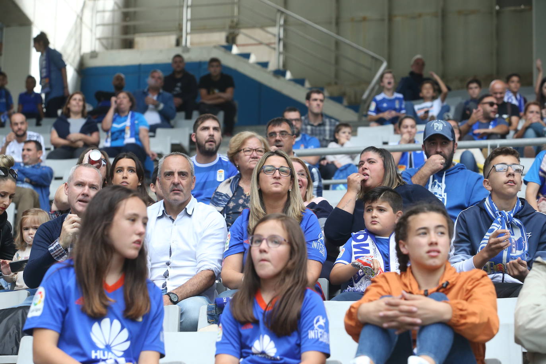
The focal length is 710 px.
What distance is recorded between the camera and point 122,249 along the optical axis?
2.41m

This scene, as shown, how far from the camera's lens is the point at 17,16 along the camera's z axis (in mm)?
10516

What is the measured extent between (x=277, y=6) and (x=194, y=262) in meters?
7.81

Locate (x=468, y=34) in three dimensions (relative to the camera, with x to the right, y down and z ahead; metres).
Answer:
(3.19, -2.40, 11.55)

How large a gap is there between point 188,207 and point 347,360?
1.34 metres

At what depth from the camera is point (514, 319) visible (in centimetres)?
264

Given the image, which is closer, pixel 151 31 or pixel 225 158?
pixel 225 158

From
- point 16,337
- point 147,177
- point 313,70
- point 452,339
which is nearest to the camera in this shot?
point 452,339

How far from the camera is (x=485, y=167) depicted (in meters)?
3.90

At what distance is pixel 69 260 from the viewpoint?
2447 millimetres

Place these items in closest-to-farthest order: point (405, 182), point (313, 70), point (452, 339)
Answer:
point (452, 339)
point (405, 182)
point (313, 70)

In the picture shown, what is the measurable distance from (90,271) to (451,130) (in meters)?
2.78

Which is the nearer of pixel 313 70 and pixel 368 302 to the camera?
pixel 368 302

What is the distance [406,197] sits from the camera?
3.94 m

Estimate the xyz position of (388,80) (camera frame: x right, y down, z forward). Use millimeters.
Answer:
(1420, -1245, 8695)

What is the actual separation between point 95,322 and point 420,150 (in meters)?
3.80

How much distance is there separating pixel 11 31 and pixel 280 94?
13.7 ft

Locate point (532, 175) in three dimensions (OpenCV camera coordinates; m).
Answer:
(1.71, -0.04, 4.68)

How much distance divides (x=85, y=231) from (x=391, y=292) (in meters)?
1.09

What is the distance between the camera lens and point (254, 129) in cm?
996

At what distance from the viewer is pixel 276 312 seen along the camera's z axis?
249 centimetres

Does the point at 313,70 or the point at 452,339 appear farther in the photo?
the point at 313,70

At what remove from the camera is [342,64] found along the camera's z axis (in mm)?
11914
